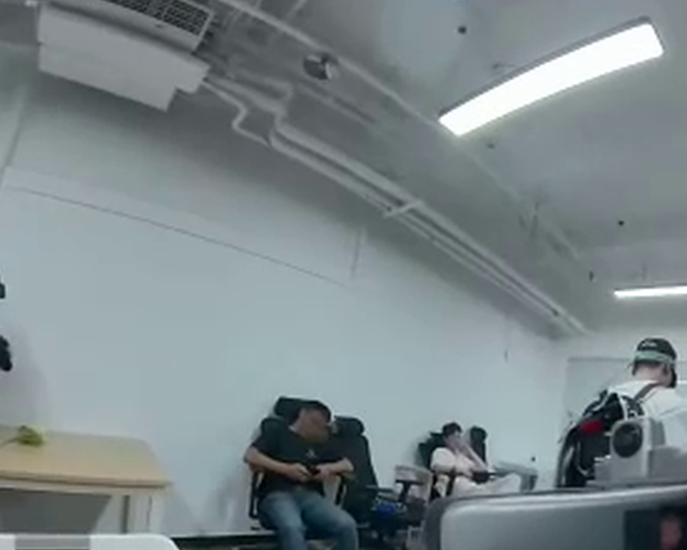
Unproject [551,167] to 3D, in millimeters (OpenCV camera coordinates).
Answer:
(1958, -1128, 3531)

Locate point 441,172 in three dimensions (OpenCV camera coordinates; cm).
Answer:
(93.5, -101.6, 375.9)

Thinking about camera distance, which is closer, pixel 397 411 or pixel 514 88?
pixel 514 88

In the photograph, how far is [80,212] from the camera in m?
2.133

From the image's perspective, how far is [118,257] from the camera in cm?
221.0

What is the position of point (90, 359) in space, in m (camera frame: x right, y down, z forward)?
(-1.509, 0.411, 1.975)

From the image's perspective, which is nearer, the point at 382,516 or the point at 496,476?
the point at 382,516

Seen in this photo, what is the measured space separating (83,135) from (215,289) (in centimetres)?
133.7

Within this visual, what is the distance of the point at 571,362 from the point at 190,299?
505.8 centimetres

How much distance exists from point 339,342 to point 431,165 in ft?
6.302

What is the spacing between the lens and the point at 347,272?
10.431 feet

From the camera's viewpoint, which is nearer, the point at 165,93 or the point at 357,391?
the point at 165,93

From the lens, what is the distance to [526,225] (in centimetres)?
425.3

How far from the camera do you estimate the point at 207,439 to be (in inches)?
88.20

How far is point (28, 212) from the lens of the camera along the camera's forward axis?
1.950 meters

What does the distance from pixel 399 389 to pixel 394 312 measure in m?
0.700

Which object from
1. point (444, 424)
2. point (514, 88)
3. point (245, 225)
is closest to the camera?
point (514, 88)

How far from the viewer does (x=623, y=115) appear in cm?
267.8

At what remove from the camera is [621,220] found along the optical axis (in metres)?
3.896

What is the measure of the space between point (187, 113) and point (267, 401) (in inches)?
84.66

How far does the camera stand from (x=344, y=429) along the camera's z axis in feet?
9.049

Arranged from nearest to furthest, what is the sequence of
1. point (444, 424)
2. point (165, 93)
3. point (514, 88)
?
point (514, 88) < point (165, 93) < point (444, 424)

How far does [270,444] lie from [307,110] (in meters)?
2.559
